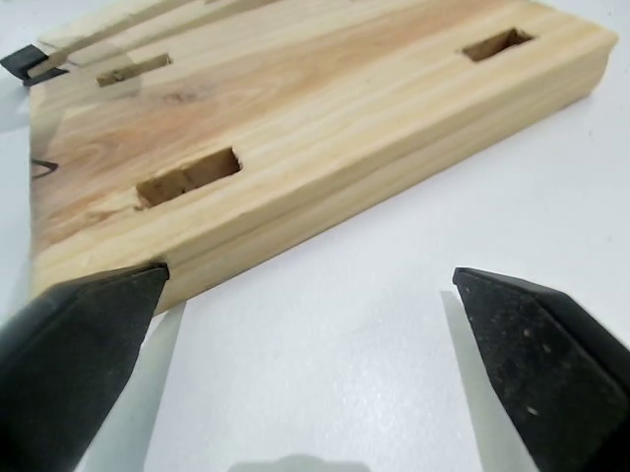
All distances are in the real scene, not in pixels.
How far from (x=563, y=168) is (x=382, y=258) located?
0.096 meters

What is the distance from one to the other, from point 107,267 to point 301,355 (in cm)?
6.9

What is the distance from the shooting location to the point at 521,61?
0.133 m

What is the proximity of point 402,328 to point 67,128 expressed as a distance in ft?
0.566

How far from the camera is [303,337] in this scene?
0.109m

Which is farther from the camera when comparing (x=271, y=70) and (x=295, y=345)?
(x=271, y=70)

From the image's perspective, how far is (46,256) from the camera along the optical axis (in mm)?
98

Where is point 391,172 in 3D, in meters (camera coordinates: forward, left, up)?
(0.125, -0.033, 0.034)

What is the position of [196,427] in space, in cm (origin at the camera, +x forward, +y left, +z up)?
(9.6, 3.8, -5.6)

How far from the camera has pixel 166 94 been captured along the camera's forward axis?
14.4 centimetres

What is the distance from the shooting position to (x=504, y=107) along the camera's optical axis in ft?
0.433

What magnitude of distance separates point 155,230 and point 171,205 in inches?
0.45

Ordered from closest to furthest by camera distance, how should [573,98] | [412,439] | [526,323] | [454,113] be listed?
[526,323]
[412,439]
[454,113]
[573,98]

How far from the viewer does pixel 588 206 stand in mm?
125

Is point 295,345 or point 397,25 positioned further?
point 397,25

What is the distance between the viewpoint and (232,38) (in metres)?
0.169

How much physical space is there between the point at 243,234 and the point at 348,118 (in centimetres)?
6.4

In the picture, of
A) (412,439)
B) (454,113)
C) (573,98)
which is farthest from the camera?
(573,98)

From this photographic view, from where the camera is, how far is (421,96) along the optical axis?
0.126m

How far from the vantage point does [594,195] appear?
0.416ft

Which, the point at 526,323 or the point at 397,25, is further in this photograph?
the point at 397,25

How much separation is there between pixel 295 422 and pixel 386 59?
15.9cm

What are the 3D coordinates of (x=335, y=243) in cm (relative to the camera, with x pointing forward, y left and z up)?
(12.8, -0.9, 0.4)
